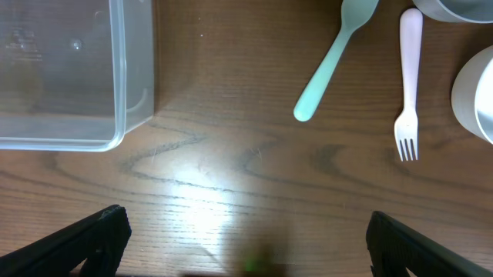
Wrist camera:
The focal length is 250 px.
(1) Which side of the gripper, from the camera's view, would an incorrect description put the mint-green plastic spoon seen at [357, 12] on, right or left? Format: JSON
Solution: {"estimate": "left"}
(2) To group a napkin with the container seen at [78, 43], which side of the photo, right or left, should it be placed on? Format: JSON
Solution: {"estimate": "left"}
(3) Which image direction, left or right, takes a centred tool toward the container seen at [78, 43]? Format: JSON
Solution: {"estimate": "left"}
